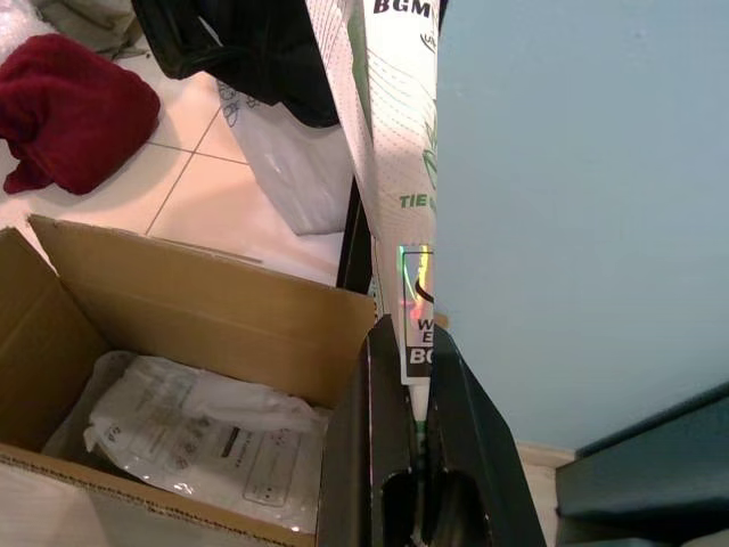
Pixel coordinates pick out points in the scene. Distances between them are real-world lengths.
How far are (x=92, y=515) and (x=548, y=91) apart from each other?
2.619ft

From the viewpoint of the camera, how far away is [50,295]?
0.507 meters

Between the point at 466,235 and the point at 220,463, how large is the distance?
0.413 meters

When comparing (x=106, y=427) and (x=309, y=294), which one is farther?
(x=106, y=427)

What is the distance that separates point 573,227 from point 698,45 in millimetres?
140

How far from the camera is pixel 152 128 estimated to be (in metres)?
1.106

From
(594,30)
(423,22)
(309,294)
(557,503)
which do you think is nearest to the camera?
(423,22)

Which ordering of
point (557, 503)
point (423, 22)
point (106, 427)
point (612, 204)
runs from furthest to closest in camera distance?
point (557, 503), point (106, 427), point (612, 204), point (423, 22)

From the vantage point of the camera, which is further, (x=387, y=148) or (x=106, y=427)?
(x=106, y=427)

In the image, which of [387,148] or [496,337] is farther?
[496,337]

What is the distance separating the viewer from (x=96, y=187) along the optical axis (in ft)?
3.319

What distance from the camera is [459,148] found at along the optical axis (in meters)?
0.300

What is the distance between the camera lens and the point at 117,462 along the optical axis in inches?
19.78

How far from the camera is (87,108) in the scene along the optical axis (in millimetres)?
936

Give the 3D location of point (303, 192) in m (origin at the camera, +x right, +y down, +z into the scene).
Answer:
(-0.099, -0.123, 0.756)

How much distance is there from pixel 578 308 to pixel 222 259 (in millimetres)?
333

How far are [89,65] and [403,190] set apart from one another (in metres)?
1.112

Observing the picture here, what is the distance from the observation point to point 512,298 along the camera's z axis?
430 mm

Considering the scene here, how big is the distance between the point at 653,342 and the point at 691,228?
0.560 ft

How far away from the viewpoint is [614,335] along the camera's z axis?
456 millimetres

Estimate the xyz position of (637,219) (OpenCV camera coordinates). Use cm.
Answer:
(19.4, -3.4, 33.0)

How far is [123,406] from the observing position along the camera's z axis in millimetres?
561

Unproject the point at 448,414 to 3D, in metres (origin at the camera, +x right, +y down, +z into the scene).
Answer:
(0.013, 0.022, 0.070)
